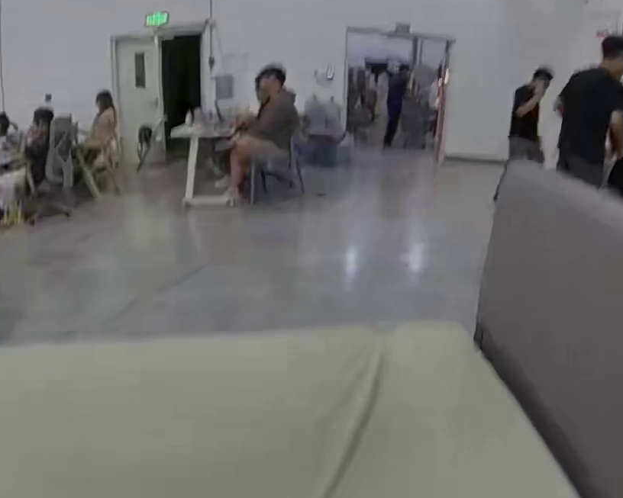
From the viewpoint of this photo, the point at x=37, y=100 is 594cm away.
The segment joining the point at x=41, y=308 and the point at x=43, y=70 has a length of 536cm.
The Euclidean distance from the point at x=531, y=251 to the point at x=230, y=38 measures 633cm.
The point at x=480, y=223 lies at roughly 403cm from the camera.
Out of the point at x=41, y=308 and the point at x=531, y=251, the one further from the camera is the point at x=41, y=308.
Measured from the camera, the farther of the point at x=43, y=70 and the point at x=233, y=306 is the point at x=43, y=70.
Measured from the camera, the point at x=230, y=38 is 608cm away.
